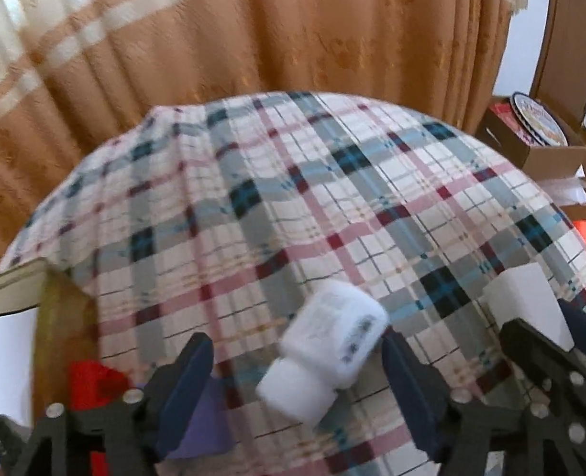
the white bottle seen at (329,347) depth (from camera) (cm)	9.9
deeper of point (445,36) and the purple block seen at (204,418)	point (445,36)
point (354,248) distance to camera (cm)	16.1
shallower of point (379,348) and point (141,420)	point (141,420)
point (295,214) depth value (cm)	17.9
